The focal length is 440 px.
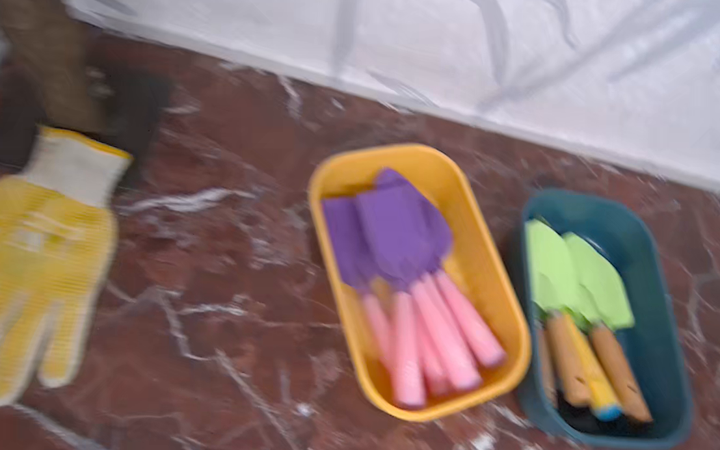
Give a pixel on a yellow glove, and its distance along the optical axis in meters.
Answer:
(4, 289), 0.391 meters

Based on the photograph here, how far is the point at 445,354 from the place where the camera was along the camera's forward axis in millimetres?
385

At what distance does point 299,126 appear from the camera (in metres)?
0.526

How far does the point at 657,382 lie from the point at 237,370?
0.419 metres

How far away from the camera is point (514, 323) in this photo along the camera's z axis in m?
0.395

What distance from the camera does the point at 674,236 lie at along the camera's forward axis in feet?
1.838

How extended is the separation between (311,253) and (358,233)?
0.174ft

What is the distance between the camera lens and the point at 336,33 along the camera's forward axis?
539 millimetres

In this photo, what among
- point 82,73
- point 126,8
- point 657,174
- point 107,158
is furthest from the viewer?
point 657,174

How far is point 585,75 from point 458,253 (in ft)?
0.935

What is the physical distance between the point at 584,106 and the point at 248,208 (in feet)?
1.508

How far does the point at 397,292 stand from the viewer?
1.372 ft

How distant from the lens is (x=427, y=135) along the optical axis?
0.556 meters

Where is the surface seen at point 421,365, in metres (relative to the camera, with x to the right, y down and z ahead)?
(0.055, 0.117, 0.378)

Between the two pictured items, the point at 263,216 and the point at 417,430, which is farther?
the point at 263,216

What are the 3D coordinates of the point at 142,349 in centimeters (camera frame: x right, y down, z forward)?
(-18.6, 10.2, 39.3)

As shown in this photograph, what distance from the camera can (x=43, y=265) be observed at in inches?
15.89
